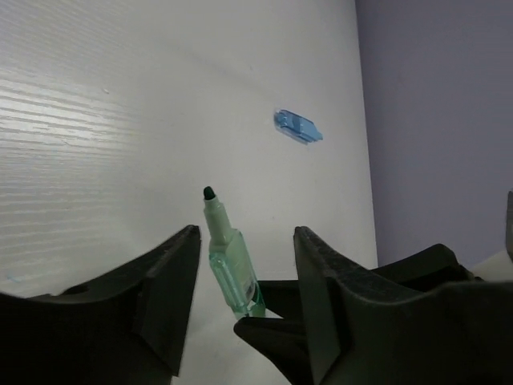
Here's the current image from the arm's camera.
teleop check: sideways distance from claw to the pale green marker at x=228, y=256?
left by 0.010 meters
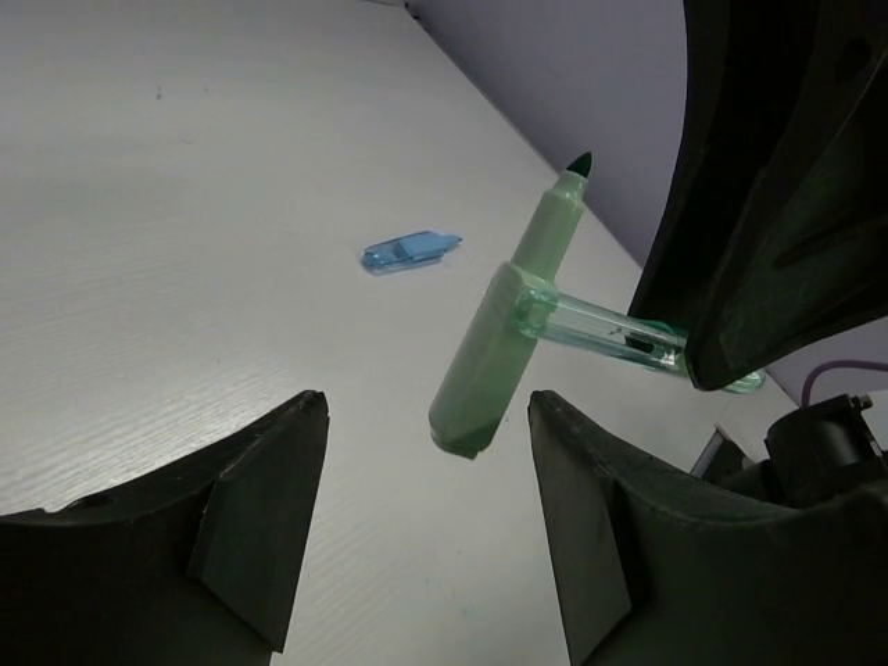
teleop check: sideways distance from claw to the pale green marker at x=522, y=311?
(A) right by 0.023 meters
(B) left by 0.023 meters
(A) right by 0.023 meters
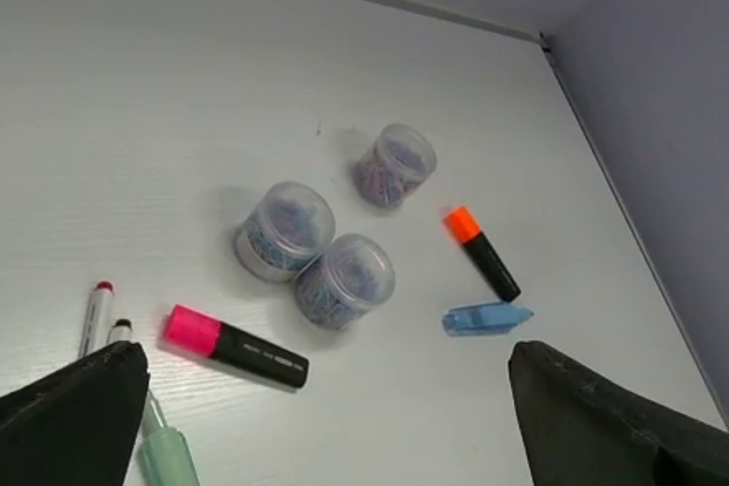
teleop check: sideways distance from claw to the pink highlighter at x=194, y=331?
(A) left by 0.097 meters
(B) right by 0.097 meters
(A) left by 0.097 meters
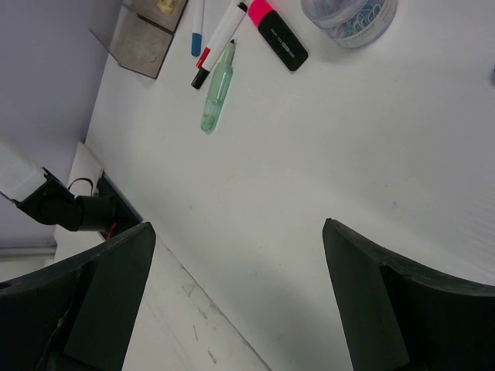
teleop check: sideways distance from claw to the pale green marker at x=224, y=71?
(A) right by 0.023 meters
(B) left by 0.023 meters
(B) left by 0.023 meters
